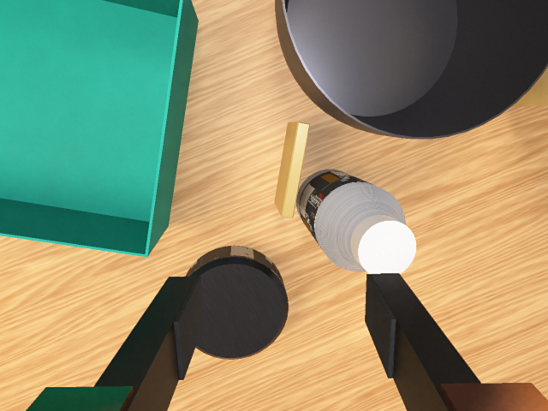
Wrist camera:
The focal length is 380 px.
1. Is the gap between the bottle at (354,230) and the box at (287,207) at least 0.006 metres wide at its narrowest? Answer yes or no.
Yes
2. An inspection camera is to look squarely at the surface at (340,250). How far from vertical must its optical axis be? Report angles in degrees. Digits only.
60
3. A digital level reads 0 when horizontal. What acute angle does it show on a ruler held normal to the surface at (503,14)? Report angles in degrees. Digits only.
9
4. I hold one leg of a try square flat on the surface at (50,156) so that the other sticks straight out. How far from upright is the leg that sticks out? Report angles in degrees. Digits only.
0
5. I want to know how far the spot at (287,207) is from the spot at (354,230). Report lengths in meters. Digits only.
0.067
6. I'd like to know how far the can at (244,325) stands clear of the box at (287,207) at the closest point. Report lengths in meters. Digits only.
0.041
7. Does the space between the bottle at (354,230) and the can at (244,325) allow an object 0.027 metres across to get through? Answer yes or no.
Yes
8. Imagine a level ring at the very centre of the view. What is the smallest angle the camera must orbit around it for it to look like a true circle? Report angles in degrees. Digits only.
13
